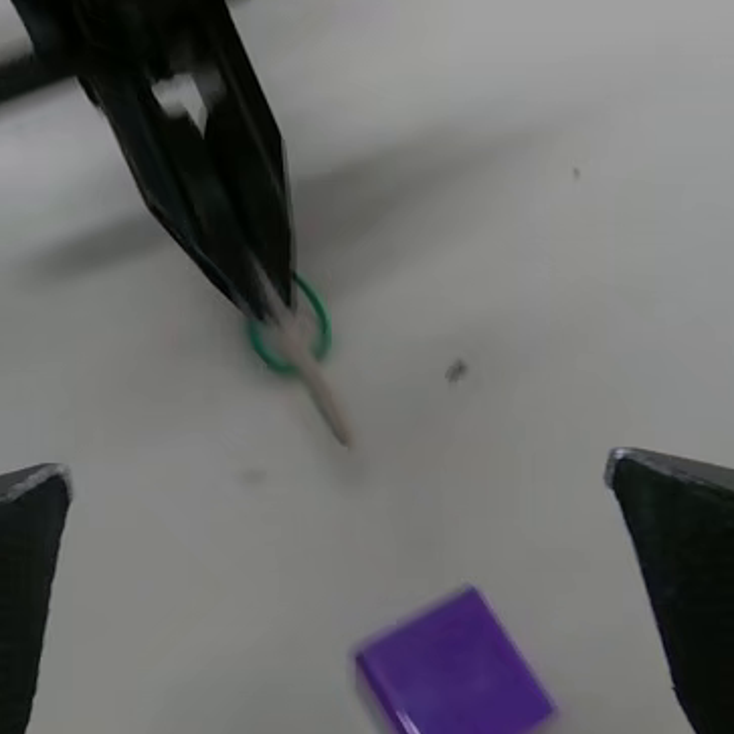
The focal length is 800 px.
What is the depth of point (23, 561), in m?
0.08
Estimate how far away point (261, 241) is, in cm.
18.7
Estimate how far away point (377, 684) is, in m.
0.16
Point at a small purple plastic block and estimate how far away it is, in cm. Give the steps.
Position in the image: (449, 682)
Edge pixels: (390, 725), (513, 647)
Span in the image = √((513 - 390)² + (725 - 647)²) = 146 px
Physical span ≈ 2.9 cm
Distance = focal length · physical span / span in the image = 800 · 2.9 / 146 = 15.9 cm
